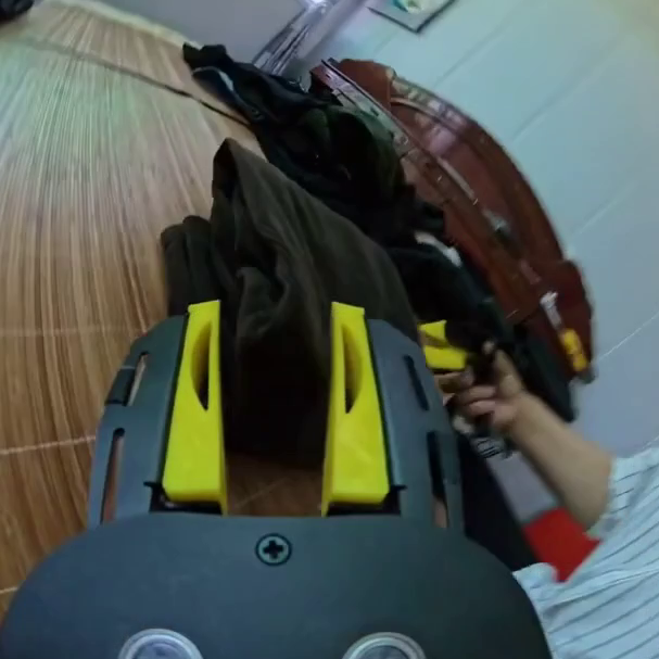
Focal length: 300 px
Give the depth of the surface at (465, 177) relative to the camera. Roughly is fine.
About 170 centimeters from the camera.
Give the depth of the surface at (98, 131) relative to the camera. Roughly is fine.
About 31 centimeters from the camera.
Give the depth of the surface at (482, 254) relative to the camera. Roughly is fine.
About 157 centimeters from the camera.
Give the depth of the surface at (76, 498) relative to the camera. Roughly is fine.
About 13 centimeters from the camera.
